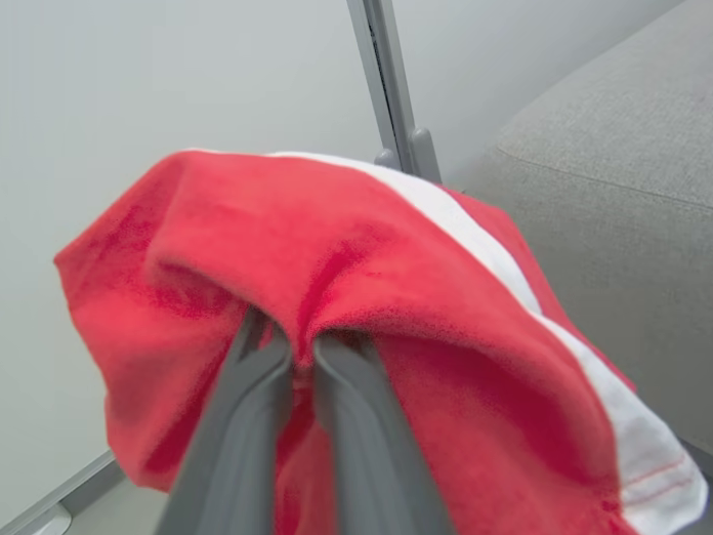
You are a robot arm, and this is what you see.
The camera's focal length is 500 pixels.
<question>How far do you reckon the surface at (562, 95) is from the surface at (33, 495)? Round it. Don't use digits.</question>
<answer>eighty centimetres</answer>
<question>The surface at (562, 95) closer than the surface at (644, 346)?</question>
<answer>no</answer>
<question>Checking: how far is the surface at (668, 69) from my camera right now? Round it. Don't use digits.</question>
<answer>forty-eight centimetres</answer>
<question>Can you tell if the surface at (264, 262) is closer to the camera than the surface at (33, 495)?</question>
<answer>yes</answer>
